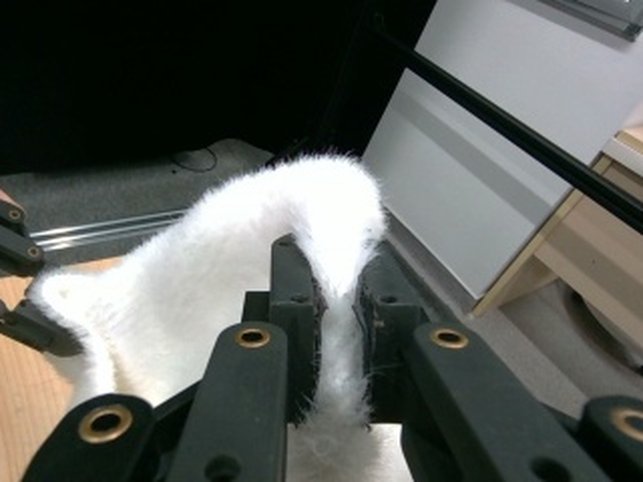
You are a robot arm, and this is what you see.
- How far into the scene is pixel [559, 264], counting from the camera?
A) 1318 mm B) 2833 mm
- A)
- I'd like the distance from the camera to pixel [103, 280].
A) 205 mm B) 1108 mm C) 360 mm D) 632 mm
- A)
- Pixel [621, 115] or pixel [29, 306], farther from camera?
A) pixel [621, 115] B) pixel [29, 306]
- A)
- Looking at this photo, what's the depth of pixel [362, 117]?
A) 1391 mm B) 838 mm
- A)
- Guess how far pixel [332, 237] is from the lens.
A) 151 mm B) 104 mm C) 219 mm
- B)
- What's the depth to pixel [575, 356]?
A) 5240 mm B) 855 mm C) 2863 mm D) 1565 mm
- D)
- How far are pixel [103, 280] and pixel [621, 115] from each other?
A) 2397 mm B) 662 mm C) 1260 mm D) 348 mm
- C)
